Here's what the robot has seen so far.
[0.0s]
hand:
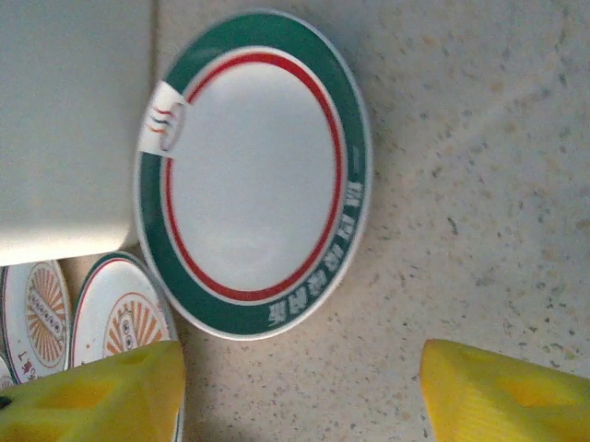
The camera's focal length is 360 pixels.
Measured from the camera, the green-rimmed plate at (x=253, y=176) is 21.1 centimetres away.
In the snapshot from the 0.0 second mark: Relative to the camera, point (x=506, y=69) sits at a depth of 13.7 centimetres.
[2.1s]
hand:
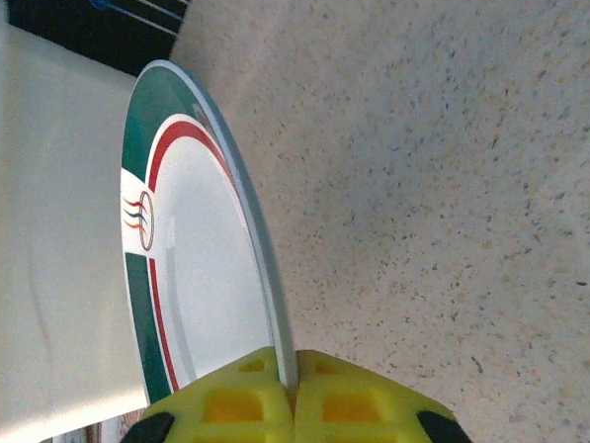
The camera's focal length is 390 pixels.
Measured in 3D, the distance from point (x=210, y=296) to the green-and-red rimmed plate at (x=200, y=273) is 1.2 centimetres.
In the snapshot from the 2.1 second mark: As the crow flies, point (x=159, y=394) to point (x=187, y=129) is 14.2 centimetres.
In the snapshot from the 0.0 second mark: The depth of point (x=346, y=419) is 18.0 centimetres.
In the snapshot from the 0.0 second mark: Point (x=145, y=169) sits 25.1 centimetres from the camera.
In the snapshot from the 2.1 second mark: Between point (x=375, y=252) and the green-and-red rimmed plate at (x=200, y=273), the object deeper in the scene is point (x=375, y=252).
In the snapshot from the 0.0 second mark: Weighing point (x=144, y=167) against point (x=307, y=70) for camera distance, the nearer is point (x=307, y=70).
